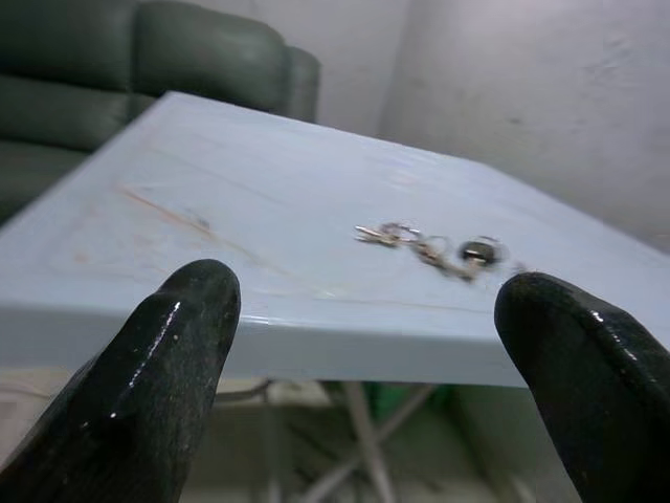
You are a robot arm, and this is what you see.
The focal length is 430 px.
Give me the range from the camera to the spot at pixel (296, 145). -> 0.698 m
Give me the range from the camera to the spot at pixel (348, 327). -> 0.261 m
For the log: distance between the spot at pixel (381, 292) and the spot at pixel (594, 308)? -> 0.238 m
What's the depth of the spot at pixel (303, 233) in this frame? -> 0.371 m
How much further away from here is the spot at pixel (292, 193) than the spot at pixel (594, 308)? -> 0.390 m
